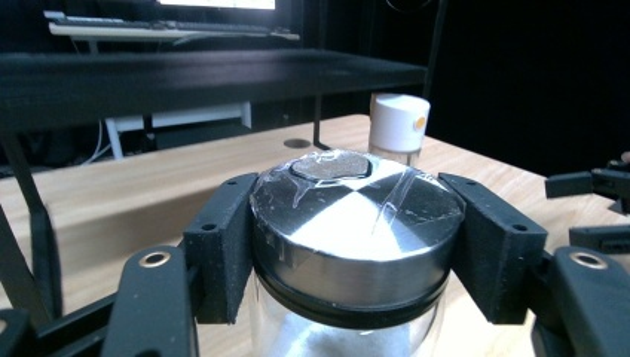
If I'm looking through this camera, how far away is pixel (482, 204)? Answer in centimeters. 8.3
i need the depth for the lid @ (357, 223)
Answer in centimeters. 7.9
Estimate how far from the lens pixel (141, 287) is. Answer in centimeters. 6.1
how far away is pixel (324, 268) from the camera in this shot
Answer in centimeters. 7.1
